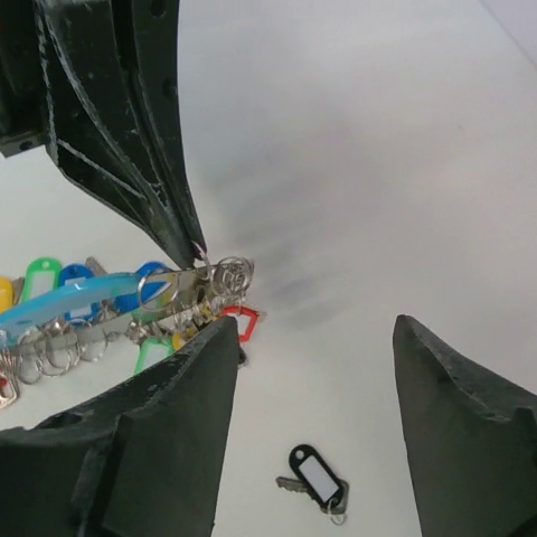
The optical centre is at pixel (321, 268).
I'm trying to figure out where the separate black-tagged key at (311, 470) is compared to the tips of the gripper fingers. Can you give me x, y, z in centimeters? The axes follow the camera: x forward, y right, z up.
(19.2, -0.5, -12.6)
